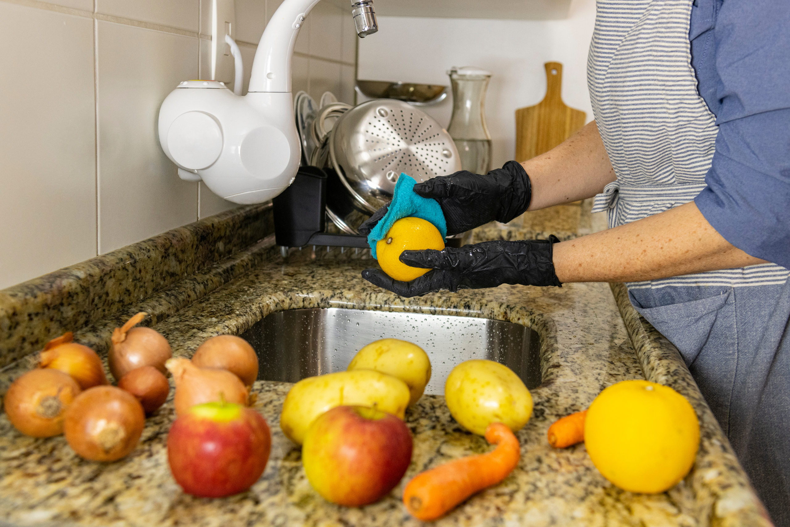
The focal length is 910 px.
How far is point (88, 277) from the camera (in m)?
0.884
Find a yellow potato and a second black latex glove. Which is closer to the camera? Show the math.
Yellow potato: pixel (340, 395), depth ≈ 67.9 cm
Second black latex glove: pixel (474, 267), depth ≈ 100.6 cm
Compare the depths: 67.9 < 100.6
Answer: yellow potato
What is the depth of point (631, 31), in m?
0.963
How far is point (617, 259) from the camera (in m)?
0.915
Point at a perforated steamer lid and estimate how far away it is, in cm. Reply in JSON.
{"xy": [388, 149], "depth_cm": 128.8}
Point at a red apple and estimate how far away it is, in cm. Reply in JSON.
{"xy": [355, 454], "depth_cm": 60.2}
